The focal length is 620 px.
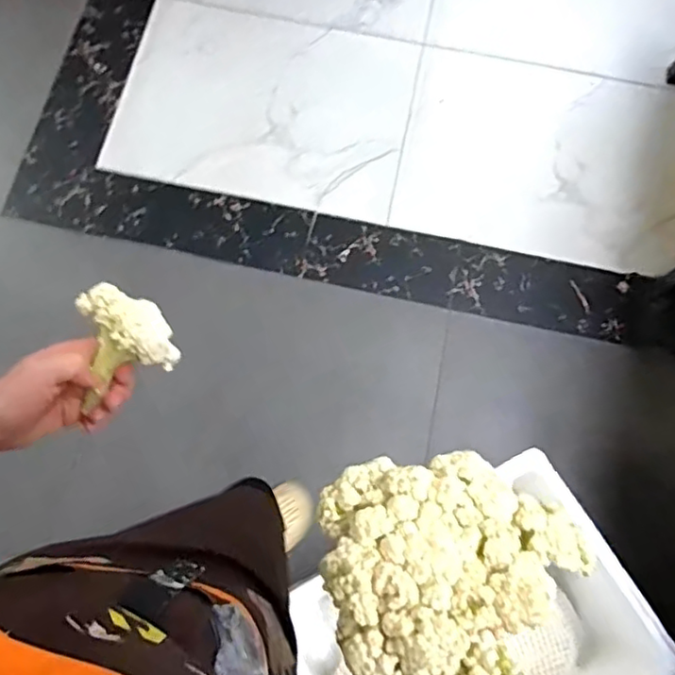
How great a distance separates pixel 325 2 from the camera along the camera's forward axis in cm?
193.0

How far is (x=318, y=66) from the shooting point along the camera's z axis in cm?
187.3

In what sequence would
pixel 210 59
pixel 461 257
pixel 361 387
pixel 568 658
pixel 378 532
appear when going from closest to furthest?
pixel 378 532 → pixel 568 658 → pixel 361 387 → pixel 461 257 → pixel 210 59

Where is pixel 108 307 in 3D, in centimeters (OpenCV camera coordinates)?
(-17.7, -2.3, 47.0)

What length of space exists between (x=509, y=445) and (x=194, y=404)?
779mm

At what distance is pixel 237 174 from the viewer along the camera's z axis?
174.0 centimetres

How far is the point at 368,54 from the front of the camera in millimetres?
1895

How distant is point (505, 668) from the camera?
411mm

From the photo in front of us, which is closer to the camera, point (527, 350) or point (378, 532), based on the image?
point (378, 532)

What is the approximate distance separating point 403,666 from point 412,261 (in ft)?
4.368

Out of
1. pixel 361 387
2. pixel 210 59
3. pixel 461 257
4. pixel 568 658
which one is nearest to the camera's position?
pixel 568 658

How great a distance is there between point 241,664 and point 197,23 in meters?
1.884

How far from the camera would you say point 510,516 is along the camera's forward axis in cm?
47.7

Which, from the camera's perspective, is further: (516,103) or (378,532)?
(516,103)

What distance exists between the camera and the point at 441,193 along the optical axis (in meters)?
1.753

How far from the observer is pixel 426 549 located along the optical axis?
1.462ft

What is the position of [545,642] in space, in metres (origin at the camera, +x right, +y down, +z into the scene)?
(0.398, 0.588, 1.210)

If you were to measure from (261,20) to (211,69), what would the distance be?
22.3 cm

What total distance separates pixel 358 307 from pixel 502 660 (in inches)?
48.75

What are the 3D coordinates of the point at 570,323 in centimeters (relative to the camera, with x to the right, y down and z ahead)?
(59.0, -3.3, 164.6)

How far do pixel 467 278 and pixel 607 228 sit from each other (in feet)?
1.399

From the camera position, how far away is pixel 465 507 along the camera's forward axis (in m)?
0.476

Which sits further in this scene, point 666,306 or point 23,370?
point 666,306
